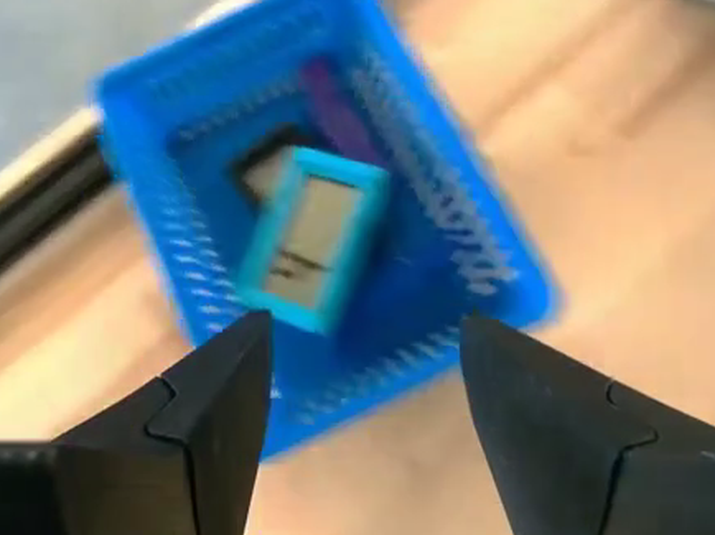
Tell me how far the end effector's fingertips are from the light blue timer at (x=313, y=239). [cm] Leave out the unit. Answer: 8.5
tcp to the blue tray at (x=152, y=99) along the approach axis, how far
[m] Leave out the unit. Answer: 0.131
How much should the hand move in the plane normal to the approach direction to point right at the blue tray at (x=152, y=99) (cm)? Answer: 7.9 to the left, 3.9 up
